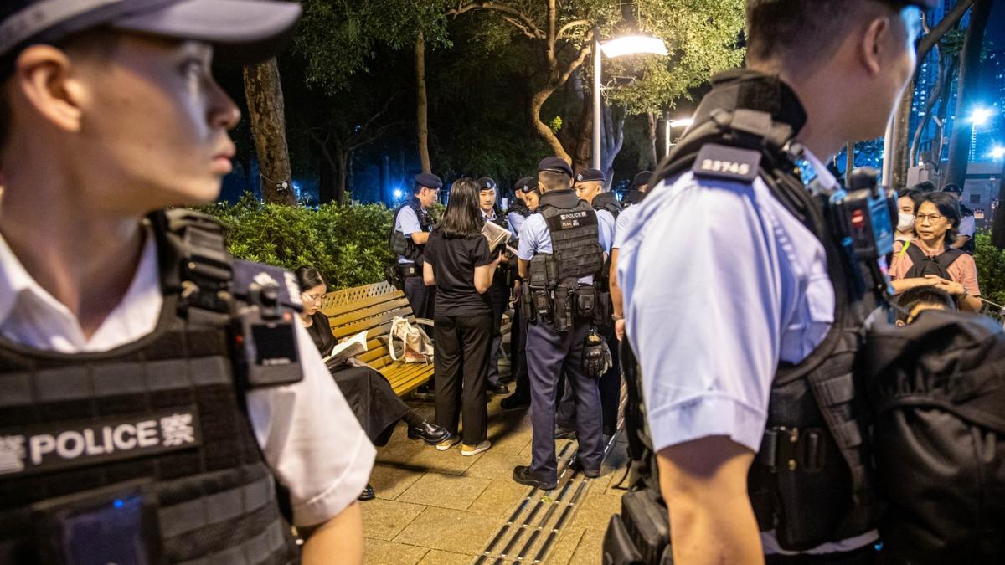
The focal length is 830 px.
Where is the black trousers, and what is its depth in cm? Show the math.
Pixel: (462, 374)
Opposite edges: (461, 315), (464, 444)
Size in the image = √((464 - 461)² + (444 - 315)²) = 129 px
Physical size ≈ 76.1 cm
Distance = focal length · physical size / size in the image = 830 · 76.1 / 129 = 489.6 cm
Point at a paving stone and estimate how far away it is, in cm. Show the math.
Pixel: (450, 530)
Opposite edges: (394, 538), (501, 524)
Size in the image = √((501 - 394)² + (538 - 524)²) = 108 px
Physical size ≈ 49.6 cm
Distance = focal length · physical size / size in the image = 830 · 49.6 / 108 = 381.2 cm
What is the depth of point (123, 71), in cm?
133.1
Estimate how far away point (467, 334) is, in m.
4.92
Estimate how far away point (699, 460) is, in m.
1.52
